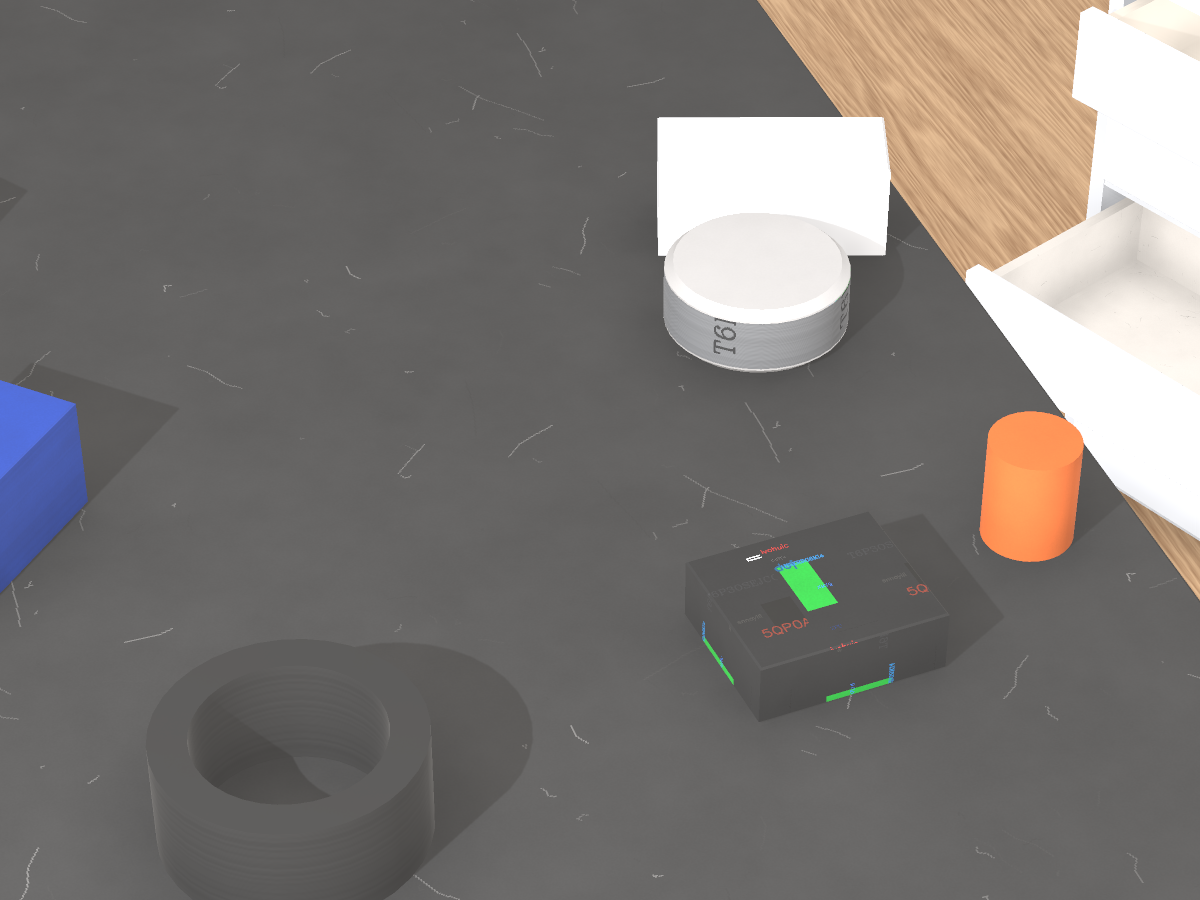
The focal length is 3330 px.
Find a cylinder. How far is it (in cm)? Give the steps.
Position in the image: (1031, 486)
Edge pixels: (1022, 560), (1039, 412)
Size in the image = √((1039 − 1022)² + (560 − 412)²) = 149 px
Real size ≈ 6.2 cm
Distance from the camera = focal length × real size / size in the image = 3330 × 6.2 / 149 = 138.6 cm
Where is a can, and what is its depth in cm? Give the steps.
Position in the image: (756, 292)
Edge pixels: (664, 287), (849, 297)
Size in the image = √((849 − 664)² + (297 − 287)²) = 185 px
Real size ≈ 8.4 cm
Distance from the camera = focal length × real size / size in the image = 3330 × 8.4 / 185 = 151.2 cm
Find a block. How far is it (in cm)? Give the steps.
Position in the image: (776, 175)
Edge pixels: (657, 186), (889, 186)
Size in the image = 889 − 657 = 232 px
Real size ≈ 10.8 cm
Distance from the camera = focal length × real size / size in the image = 3330 × 10.8 / 232 = 155.0 cm
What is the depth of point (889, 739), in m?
1.314
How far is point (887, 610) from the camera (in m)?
1.331
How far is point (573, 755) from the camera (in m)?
1.308
